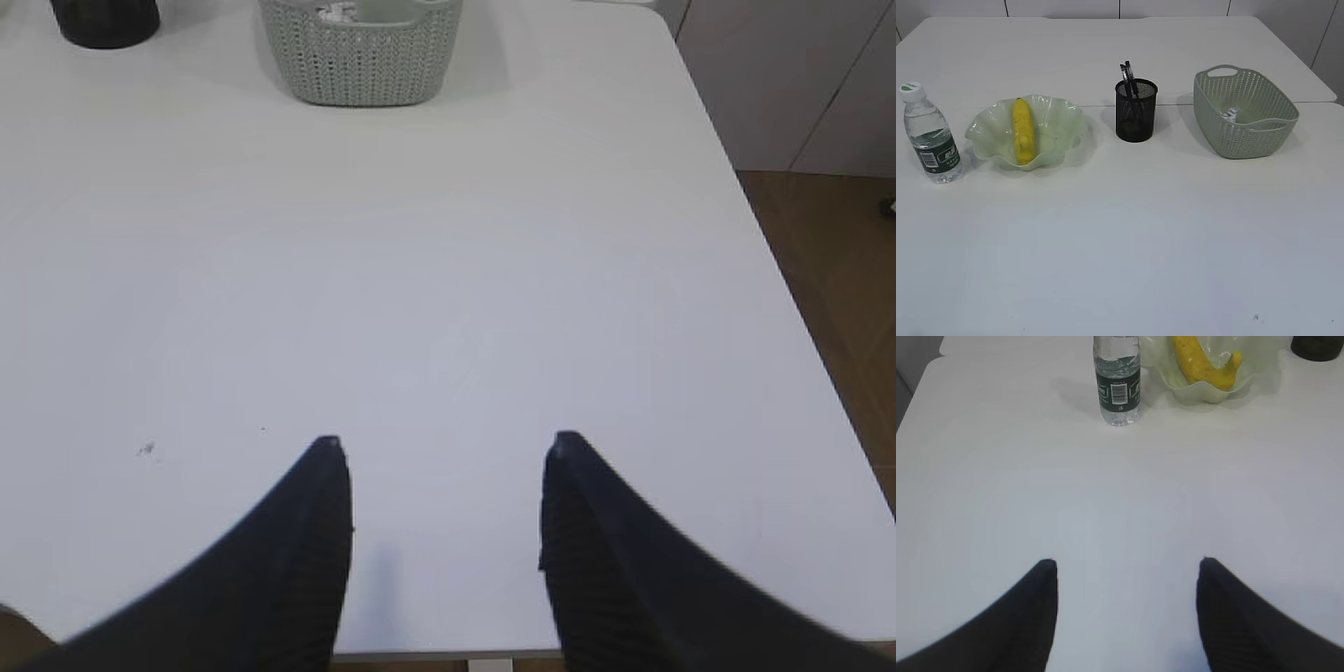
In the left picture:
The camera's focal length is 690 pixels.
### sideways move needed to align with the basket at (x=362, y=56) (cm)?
5.1 to the left

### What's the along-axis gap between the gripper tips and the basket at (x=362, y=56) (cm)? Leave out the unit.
43.1

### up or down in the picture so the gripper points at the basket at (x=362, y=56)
up

